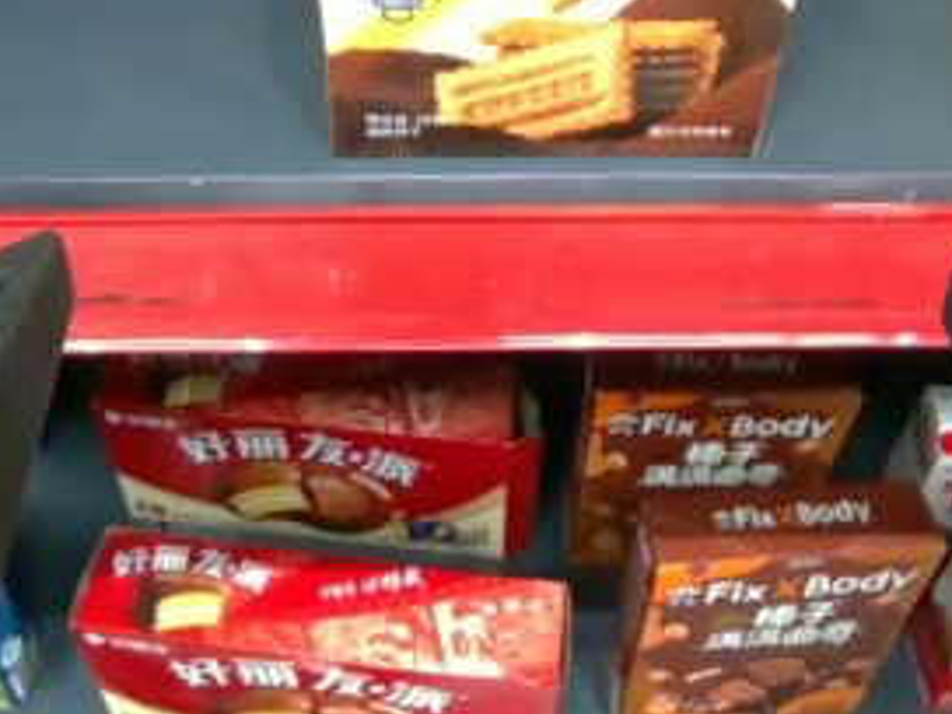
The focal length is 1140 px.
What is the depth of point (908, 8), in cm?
33.9
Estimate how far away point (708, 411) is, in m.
0.533
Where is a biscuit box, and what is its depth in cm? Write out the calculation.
Position in the image: (376, 663)
Edge pixels: (70, 624), (556, 685)
Span in the image = sqrt((556 - 70)^2 + (685 - 624)^2) = 490 px
Actual span ≈ 22.3 cm
Distance from the camera = focal length * actual span / span in the image = 1140 * 22.3 / 490 = 51.9 cm
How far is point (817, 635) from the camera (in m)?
0.495
